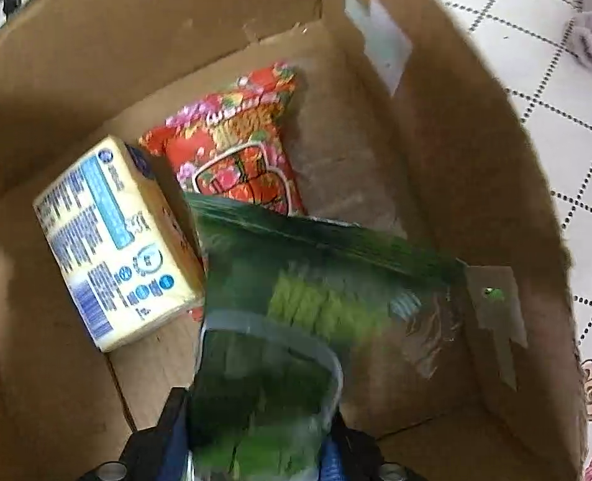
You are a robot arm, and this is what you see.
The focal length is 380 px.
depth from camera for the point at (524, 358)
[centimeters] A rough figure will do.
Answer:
around 12 centimeters
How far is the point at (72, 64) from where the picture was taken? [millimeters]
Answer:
around 157 millimeters
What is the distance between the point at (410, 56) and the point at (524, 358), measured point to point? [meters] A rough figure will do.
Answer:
around 0.12 meters
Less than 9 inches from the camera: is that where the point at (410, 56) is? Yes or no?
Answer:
yes
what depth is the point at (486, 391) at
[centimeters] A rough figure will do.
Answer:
around 17 centimeters
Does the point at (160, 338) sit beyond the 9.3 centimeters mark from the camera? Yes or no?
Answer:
yes
